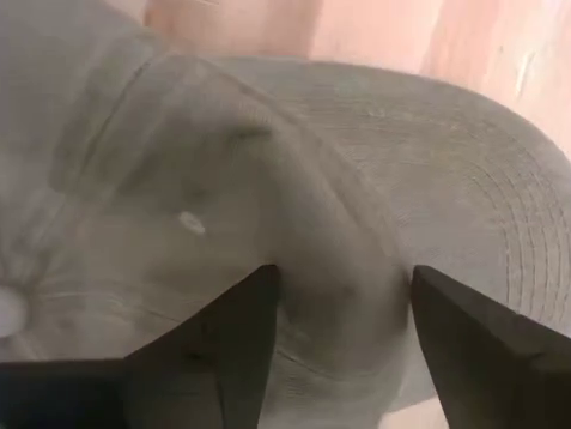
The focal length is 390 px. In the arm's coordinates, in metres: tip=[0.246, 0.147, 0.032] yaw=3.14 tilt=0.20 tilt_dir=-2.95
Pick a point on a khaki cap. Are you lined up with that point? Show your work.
Khaki cap: at (327, 225)
Where the gripper would land: (336, 259)
Error right in the picture ~ -0.003 m
Error up in the picture ~ 0.011 m
Picture right, in the arm's axes = (cos(yaw), sin(yaw)) = (cos(3.14), sin(3.14)) = (-1.000, 0.002)
Picture up, in the arm's axes = (-sin(yaw), cos(yaw)) = (-0.002, -1.000)
Move = error right * picture right + error up * picture up = -0.003 * (-1.000, 0.002) + 0.011 * (-0.002, -1.000) = (0.003, -0.011) m
New position = tip + move = (0.246, 0.147) + (0.003, -0.011) = (0.249, 0.136) m
Length of the move = sqrt(0.003**2 + (-0.011)**2) = 0.011 m
Lined up (within 0.02 m)? 0.011 < 0.02, so yes
